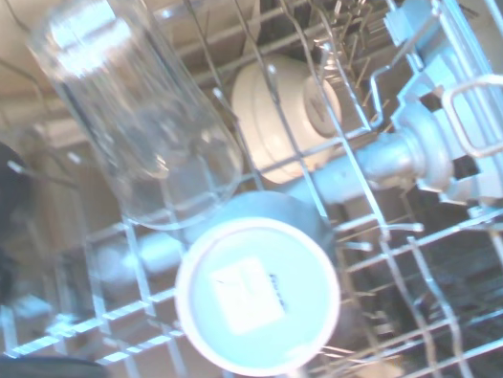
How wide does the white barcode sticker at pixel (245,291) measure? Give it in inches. Approximately 1.1 inches
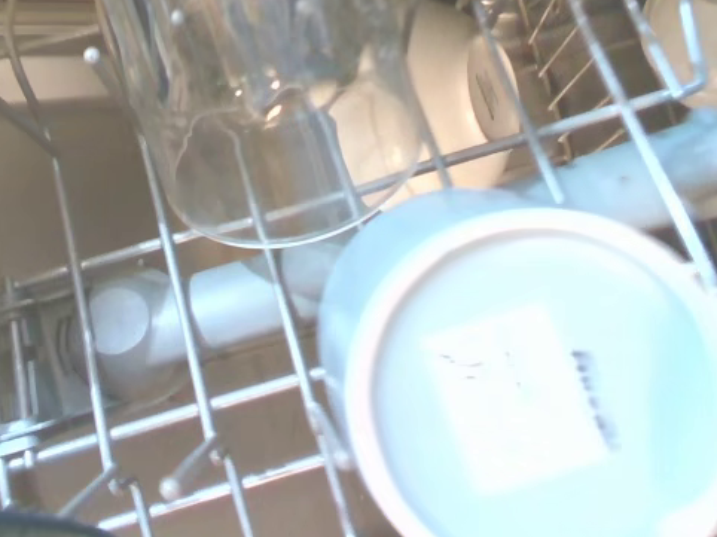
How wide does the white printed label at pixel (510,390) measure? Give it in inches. Approximately 1.0 inches
